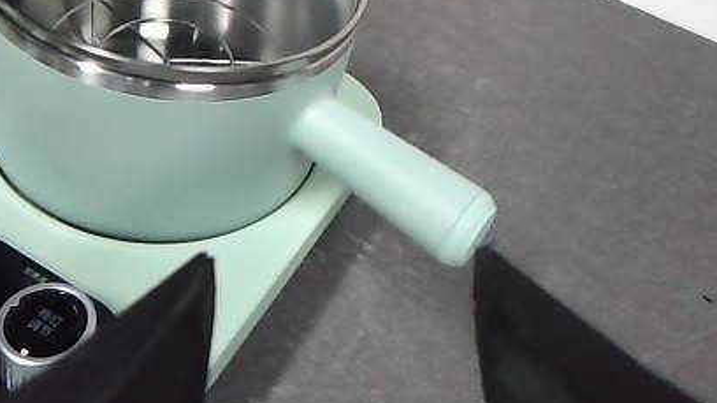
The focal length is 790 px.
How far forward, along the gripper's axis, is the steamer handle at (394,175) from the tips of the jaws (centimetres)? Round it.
About 16 centimetres
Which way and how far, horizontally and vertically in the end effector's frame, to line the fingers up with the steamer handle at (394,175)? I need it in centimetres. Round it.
Right: 2 centimetres / down: 7 centimetres
